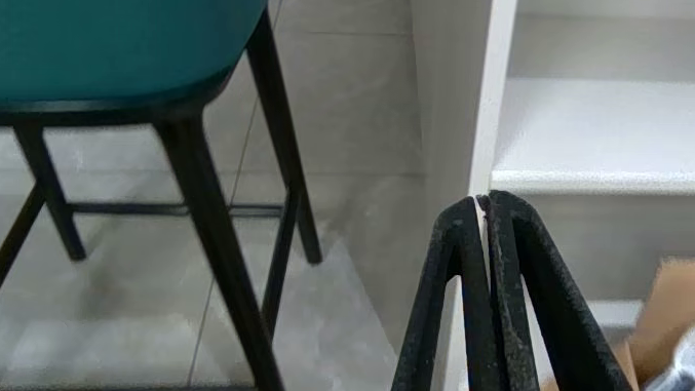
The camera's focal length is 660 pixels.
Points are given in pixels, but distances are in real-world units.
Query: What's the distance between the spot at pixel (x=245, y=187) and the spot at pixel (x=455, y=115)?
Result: Just about 68.6cm.
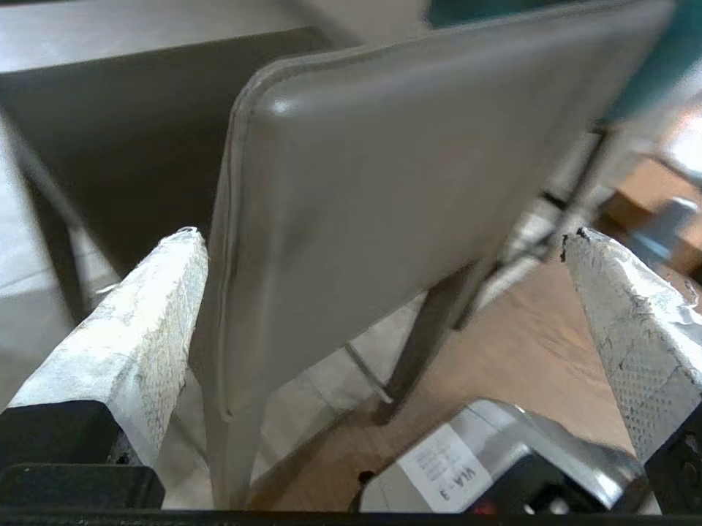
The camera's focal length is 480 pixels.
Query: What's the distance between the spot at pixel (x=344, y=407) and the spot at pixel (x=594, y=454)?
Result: Just about 43.6cm.
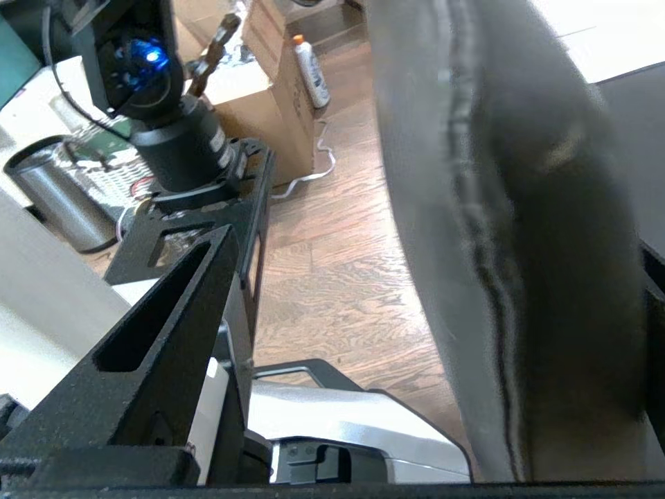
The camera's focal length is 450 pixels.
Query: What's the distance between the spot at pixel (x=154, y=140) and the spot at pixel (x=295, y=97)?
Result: Just about 110.5cm.
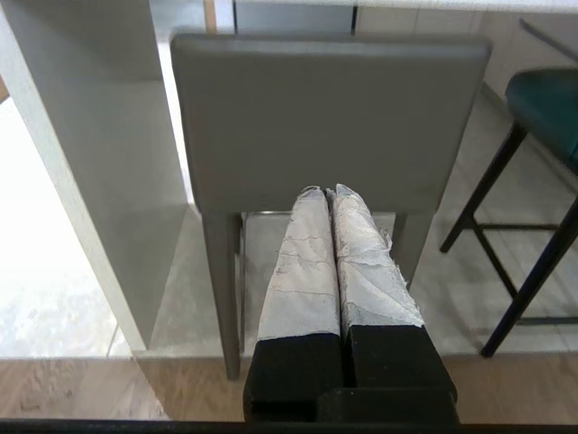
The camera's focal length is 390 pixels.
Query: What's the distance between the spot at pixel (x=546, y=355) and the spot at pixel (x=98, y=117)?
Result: Just about 119.2cm.
